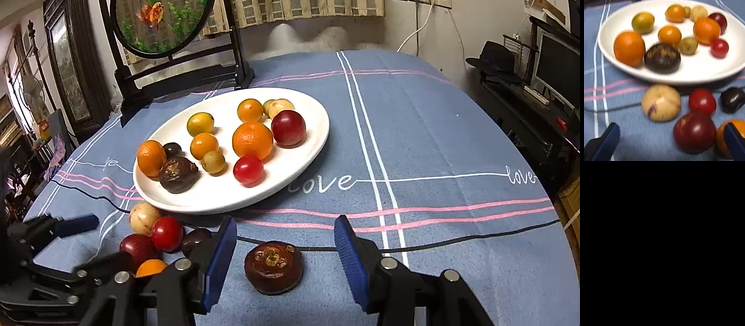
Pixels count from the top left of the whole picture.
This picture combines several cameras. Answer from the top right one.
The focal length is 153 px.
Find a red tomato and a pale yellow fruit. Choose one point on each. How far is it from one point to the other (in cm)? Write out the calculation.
Red tomato: at (701, 100), depth ≈ 15.1 cm
Pale yellow fruit: at (660, 103), depth ≈ 14.6 cm
Offset in the image plane ≈ 4.1 cm
Depth offset = 15.1 − 14.6 = 0.5 cm
Straight-line distance = √(offset in the image plane² + depth offset²) = √(4.1² + 0.5²) = 4.1 cm
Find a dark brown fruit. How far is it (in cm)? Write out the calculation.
Position in the image: (662, 58)
Opposite edges: (645, 55), (680, 62)
Apparent size = √((680 − 645)² + (62 − 55)²) = 36 px
Actual size ≈ 4.5 cm
Depth = focal length × actual size ÷ apparent size = 153 × 4.5 ÷ 36 = 19.1 cm
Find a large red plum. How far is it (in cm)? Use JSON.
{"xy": [695, 132], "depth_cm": 12.3}
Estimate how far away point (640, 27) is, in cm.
23.9
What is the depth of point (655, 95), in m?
0.150
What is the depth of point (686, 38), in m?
0.210
